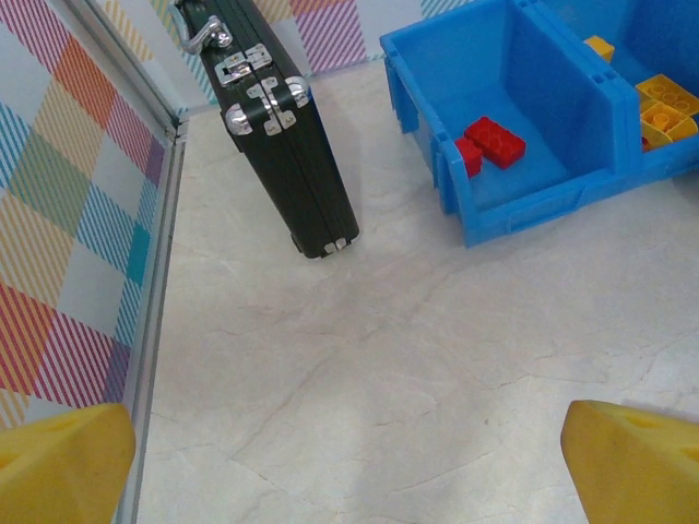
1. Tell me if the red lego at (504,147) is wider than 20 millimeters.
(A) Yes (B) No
A
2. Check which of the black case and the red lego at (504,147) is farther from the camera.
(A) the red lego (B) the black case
A
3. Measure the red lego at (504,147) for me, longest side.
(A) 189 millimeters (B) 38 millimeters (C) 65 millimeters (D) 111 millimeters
C
